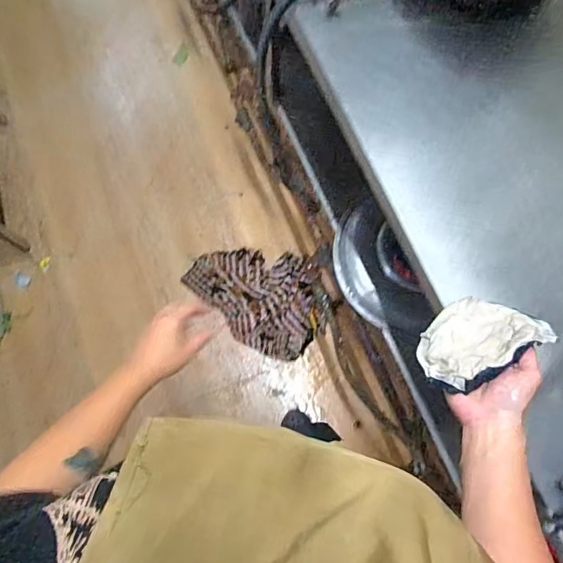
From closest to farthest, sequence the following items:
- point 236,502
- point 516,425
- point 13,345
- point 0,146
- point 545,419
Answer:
point 236,502 < point 516,425 < point 545,419 < point 13,345 < point 0,146

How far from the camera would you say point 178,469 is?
0.882 feet

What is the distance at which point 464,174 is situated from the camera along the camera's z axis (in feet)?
2.416

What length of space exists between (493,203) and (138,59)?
159.6 centimetres

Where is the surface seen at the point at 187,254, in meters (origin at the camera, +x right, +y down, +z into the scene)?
(-0.321, -0.091, 1.535)

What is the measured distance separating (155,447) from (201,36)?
1884 millimetres

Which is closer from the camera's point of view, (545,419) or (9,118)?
(545,419)

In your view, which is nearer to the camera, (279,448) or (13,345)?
(279,448)

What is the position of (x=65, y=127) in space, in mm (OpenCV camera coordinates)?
(-811, -576, 1690)

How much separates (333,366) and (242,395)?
0.306 meters

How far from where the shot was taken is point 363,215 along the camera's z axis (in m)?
1.109

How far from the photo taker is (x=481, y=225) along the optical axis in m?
0.717

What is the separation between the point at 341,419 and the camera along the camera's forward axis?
4.682 ft

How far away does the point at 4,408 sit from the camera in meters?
1.267

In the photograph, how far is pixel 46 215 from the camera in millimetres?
1529

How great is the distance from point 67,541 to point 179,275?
4.363ft

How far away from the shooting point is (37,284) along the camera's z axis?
4.857 feet

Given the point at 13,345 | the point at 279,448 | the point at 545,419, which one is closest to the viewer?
the point at 279,448

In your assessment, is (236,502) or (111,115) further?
(111,115)

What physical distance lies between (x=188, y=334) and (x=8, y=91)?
1650 millimetres

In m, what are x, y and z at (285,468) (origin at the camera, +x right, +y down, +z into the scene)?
(0.002, 0.121, 0.288)

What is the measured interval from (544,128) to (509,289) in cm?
28.9

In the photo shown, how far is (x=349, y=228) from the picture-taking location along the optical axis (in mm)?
1116
